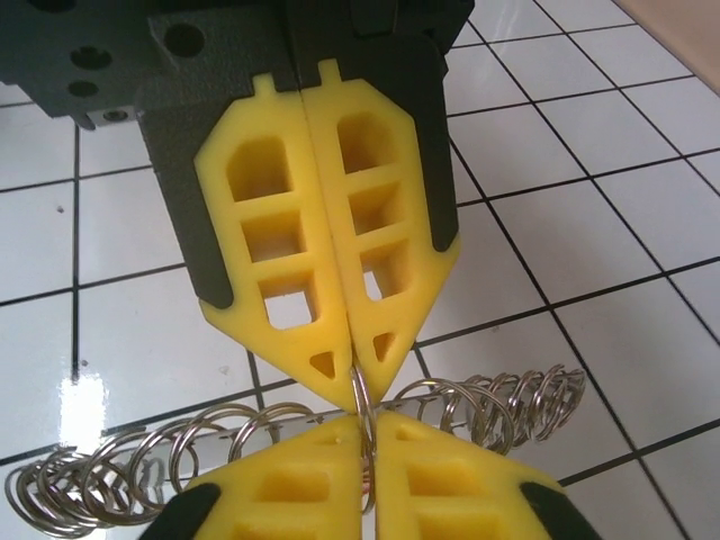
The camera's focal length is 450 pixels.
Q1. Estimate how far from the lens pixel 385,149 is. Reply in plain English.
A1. The distance between the lens and pixel 385,149 is 8.7 cm.

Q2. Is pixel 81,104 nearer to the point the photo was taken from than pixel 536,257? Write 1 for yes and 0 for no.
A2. 1

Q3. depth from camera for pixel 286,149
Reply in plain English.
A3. The picture puts pixel 286,149 at a depth of 7.8 cm.

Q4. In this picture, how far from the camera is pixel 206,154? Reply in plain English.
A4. Pixel 206,154 has a depth from the camera of 7.5 cm.

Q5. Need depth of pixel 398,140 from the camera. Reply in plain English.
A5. Pixel 398,140 lies at roughly 8.3 cm from the camera.

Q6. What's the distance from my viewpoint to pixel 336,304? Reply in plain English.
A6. The estimated depth of pixel 336,304 from the camera is 8.6 cm.

